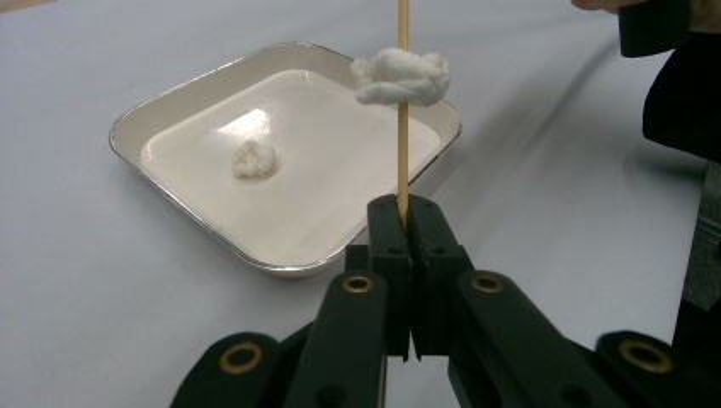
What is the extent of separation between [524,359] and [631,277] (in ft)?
0.505

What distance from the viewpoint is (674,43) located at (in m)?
0.155

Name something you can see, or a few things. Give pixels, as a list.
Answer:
- thin wooden skewer (403,128)
- white tray (172,191)

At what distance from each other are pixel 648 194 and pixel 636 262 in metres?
0.054

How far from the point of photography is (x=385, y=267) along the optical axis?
0.258ft

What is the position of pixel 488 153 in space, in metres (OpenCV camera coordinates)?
(0.077, -0.030, 0.222)

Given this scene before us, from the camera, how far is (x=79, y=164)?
0.199 m

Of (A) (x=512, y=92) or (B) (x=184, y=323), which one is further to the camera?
(A) (x=512, y=92)

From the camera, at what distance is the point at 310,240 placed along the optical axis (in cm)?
17.1

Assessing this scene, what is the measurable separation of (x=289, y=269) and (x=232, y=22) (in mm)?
275

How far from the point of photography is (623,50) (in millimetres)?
166

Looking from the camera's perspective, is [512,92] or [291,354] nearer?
[291,354]

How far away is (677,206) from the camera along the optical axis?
0.654 ft

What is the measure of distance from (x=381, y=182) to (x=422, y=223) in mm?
108

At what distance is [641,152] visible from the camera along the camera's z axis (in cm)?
22.9

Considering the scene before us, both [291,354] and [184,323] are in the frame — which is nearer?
[291,354]

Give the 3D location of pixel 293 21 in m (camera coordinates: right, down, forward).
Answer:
(-0.061, -0.166, 0.333)

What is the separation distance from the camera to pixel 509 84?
0.909 feet
